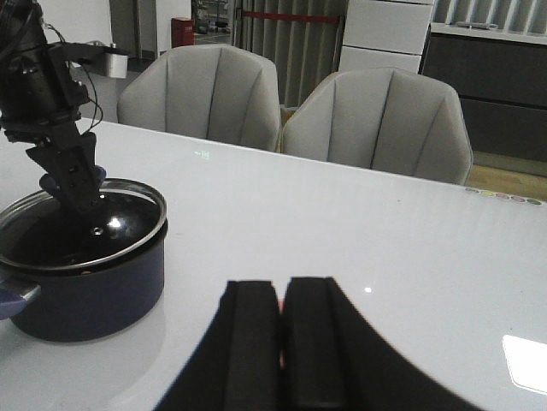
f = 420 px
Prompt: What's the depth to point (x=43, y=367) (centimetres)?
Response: The camera is 39.1 cm from point (x=43, y=367).

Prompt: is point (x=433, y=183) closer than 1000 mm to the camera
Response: Yep.

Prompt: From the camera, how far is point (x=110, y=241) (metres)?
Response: That's 0.419 m.

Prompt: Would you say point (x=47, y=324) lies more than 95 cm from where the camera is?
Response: Nope.

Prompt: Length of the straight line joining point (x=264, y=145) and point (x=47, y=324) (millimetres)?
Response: 783 mm

